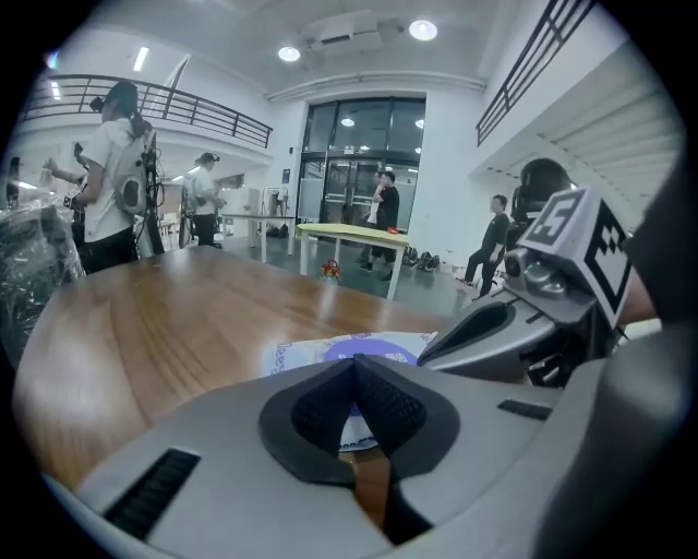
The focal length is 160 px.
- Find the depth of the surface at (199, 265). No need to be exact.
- Estimated at 35 cm.
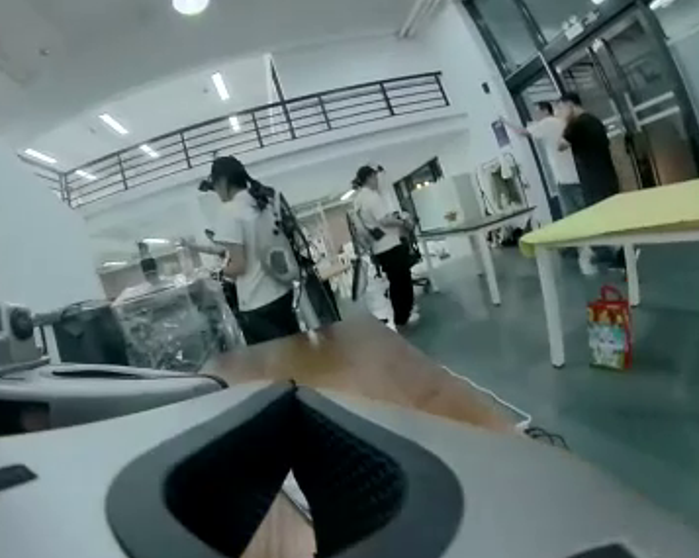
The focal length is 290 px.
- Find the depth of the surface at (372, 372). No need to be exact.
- Estimated at 62 cm.
